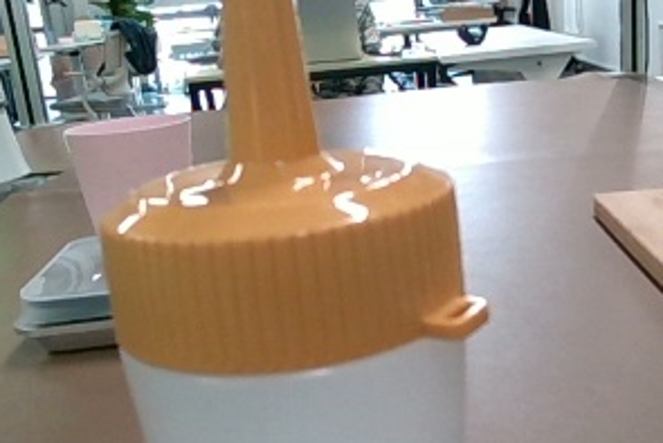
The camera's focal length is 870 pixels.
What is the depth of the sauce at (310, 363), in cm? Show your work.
Real span ≈ 4.8 cm
Edges: (130, 393), (465, 339)
Span in pixels = sqrt((465 - 130)^2 + (393 - 339)^2) = 339 px
Distance = focal length * real span / span in pixels = 870 * 4.8 / 339 = 12.3 cm
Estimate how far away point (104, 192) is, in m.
0.522
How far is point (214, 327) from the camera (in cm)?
10.9
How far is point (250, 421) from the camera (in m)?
0.113
